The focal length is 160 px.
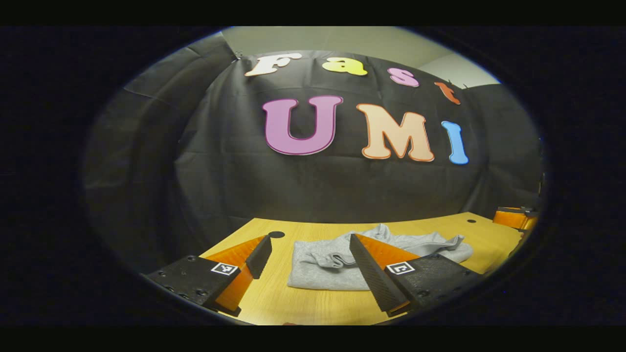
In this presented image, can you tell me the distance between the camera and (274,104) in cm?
58.4

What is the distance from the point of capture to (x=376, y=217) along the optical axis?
626 millimetres

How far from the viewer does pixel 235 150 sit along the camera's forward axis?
1.950 ft

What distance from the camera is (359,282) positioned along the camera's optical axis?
0.25 metres

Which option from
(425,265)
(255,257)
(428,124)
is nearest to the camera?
(425,265)

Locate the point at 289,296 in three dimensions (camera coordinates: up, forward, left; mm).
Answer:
(-266, 228, 48)

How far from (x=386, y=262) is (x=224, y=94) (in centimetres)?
86.9

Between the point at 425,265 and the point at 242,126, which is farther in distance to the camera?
the point at 242,126

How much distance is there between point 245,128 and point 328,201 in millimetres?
499

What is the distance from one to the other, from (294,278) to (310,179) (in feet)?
1.41

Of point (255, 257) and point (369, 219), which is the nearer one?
point (255, 257)

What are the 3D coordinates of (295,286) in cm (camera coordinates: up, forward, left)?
(-25.1, 25.2, 3.6)

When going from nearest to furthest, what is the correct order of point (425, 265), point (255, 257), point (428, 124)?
point (425, 265), point (255, 257), point (428, 124)

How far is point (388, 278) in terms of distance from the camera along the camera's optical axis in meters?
0.06

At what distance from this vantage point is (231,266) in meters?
0.07

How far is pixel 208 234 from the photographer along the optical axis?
0.60 m

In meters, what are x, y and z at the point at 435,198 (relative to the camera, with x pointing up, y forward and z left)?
(-0.095, 0.560, -0.567)

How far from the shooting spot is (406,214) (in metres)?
0.60

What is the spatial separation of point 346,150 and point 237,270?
23.43 inches

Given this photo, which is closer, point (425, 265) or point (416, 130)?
point (425, 265)

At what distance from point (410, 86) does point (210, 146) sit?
107.0 cm

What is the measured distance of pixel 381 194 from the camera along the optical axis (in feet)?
2.03

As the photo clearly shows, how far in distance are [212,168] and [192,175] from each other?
0.12 metres
